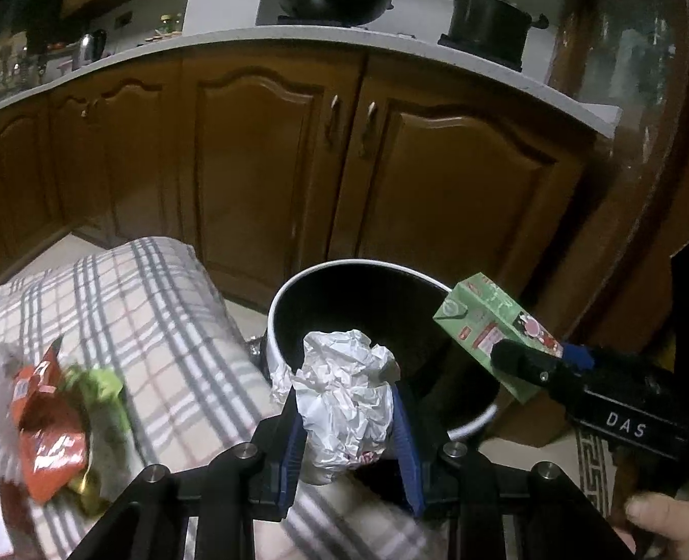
**Estimate how far the surface at (234, 438) lies from the surface at (231, 479) in the physical scene.**
That's roughly 16.1 centimeters.

**From this vantage point, how far off is the surface at (288, 184)?**
Depth: 62.0 centimeters.

**Measure the surface at (288, 184) to the surface at (460, 133), straight line.**
Roughly 34.4 centimeters in a straight line.

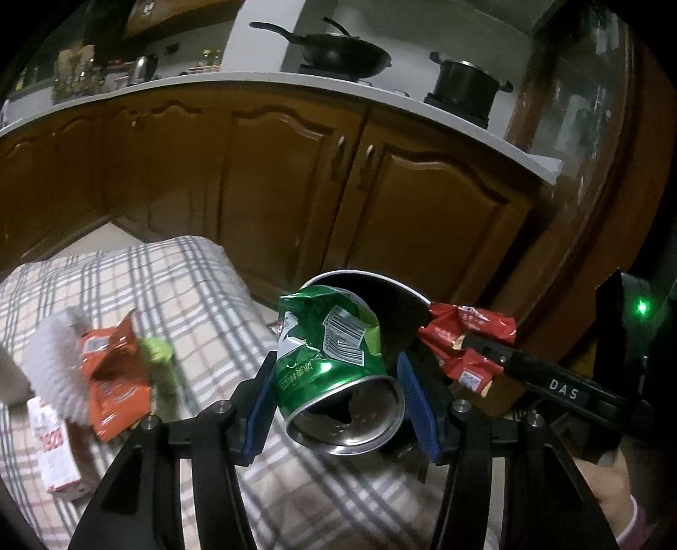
**Estimate how far the surface at (535, 122) lies from the surface at (339, 388) in the physical scene.**
That's roughly 99.1 centimeters.

**From this vantage point, how far off is the surface at (326, 389)?**
Depth: 9.1 centimeters.

**Measure the surface at (169, 320) to the surface at (326, 389), straight line.**
Roughly 23.4 centimeters in a straight line.

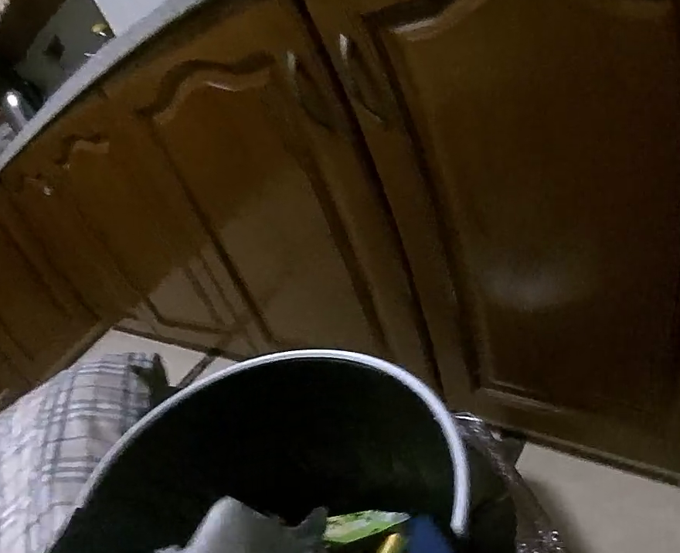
**Estimate how far the surface at (574, 281) lies from the surface at (76, 172) in the physical scene.**
That's roughly 94.4 centimeters.

**From this vantage point, how far off is the surface at (2, 173)?**
Depth: 115.1 centimeters.

**Measure the surface at (208, 161) to the surface at (93, 353), straight line.**
Roughly 103.5 centimeters in a straight line.

